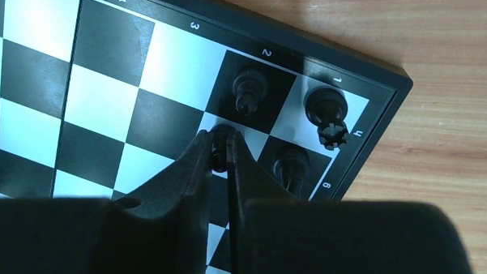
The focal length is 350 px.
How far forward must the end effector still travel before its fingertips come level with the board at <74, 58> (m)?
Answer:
Something like 0.030 m.
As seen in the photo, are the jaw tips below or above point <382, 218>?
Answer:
In the photo, the jaw tips are above point <382, 218>.
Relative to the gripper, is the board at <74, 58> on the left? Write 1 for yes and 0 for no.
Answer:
1
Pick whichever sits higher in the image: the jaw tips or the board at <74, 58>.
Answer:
In the image, the board at <74, 58> appears higher than the jaw tips.
